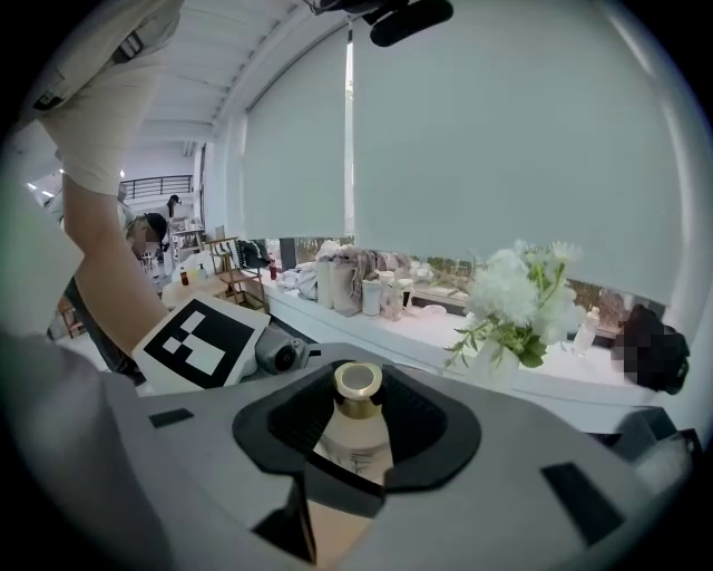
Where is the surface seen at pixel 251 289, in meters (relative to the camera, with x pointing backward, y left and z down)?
(-1.676, 1.171, 0.057)

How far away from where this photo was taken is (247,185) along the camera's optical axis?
6.022 feet

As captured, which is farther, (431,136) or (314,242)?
(314,242)

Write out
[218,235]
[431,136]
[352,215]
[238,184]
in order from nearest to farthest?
[431,136] < [352,215] < [238,184] < [218,235]

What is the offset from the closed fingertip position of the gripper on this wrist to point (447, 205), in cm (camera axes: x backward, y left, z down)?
(-57.9, -42.3, -41.7)

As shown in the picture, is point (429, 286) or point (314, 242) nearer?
point (429, 286)

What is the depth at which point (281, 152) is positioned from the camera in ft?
4.23

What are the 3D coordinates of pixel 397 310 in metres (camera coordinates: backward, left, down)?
(-0.826, -0.199, 0.132)

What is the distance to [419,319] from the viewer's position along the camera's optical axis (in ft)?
2.70

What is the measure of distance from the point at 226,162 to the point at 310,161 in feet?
5.77

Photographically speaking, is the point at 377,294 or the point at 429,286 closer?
the point at 377,294

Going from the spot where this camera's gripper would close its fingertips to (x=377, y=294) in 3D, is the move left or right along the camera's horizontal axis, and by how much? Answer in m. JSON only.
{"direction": "right", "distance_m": 0.103}

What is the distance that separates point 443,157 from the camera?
2.051ft

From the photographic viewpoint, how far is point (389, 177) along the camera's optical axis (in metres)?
0.81

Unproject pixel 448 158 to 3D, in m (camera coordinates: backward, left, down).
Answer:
(-0.615, -0.420, -0.579)

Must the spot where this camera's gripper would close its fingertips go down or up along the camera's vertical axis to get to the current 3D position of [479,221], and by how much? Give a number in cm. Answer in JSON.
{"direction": "up", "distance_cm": 32.8}

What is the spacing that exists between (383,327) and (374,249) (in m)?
0.45

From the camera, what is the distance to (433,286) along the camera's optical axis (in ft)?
3.43

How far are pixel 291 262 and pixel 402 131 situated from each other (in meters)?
1.55

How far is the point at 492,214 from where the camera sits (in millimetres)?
575

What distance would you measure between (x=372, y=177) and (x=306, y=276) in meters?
0.71

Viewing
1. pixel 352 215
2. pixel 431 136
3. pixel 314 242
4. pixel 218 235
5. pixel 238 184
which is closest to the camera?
pixel 431 136

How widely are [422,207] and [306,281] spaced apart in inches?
30.62

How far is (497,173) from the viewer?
1.680 feet

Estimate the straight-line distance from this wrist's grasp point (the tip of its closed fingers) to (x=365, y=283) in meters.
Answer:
0.71

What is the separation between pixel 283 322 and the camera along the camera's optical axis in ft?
4.66

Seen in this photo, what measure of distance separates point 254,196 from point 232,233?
68.9 centimetres
